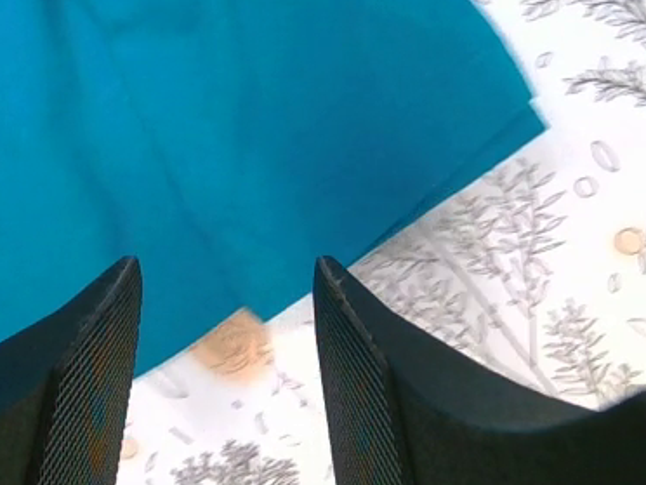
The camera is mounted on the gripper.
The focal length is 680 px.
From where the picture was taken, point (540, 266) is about two hundred thirty-eight millimetres away.
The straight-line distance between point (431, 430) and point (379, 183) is one hundred sixty-eight millimetres.
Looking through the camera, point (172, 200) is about two hundred forty-one millimetres away.
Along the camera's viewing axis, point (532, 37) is two hundred twenty-four millimetres out.
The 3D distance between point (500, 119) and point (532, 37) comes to thirty-two millimetres.
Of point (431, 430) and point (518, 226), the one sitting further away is point (518, 226).
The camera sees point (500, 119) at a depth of two hundred sixteen millimetres.
